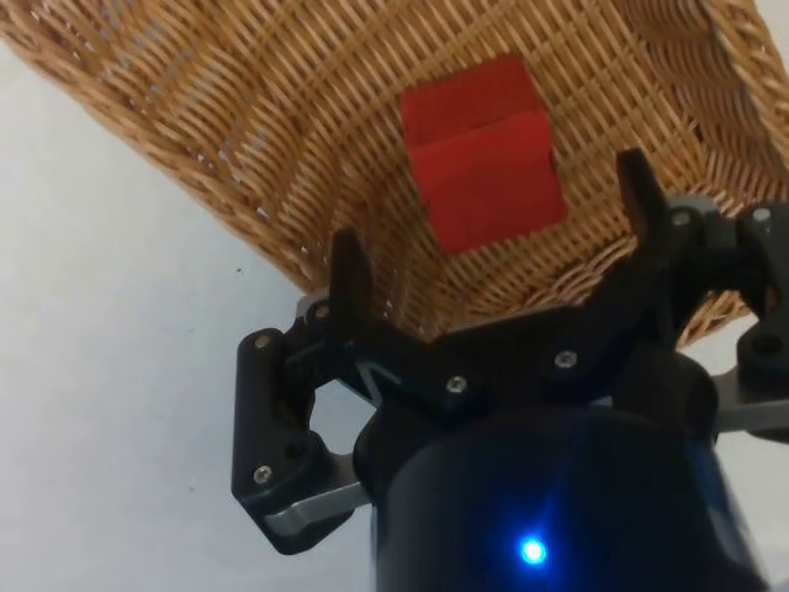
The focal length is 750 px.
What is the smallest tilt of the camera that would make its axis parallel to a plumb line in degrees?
39
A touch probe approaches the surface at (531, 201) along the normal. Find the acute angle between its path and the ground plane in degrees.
87
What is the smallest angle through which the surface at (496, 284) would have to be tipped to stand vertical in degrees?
87
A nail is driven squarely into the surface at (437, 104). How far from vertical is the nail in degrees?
90
